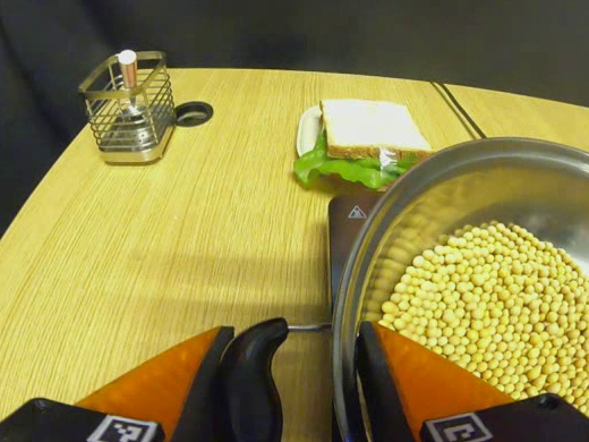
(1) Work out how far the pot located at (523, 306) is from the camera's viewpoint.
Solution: About 19.4 centimetres.
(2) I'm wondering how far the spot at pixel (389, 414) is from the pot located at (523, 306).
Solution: Around 16.0 centimetres, point to point.
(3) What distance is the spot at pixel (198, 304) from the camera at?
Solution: Maybe 26.6 centimetres.
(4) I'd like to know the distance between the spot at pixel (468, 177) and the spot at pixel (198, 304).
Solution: 21.7 centimetres
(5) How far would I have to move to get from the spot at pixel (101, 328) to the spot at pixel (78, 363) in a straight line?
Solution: roughly 3.9 centimetres
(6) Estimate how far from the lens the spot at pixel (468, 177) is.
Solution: I'd say 20.8 centimetres.
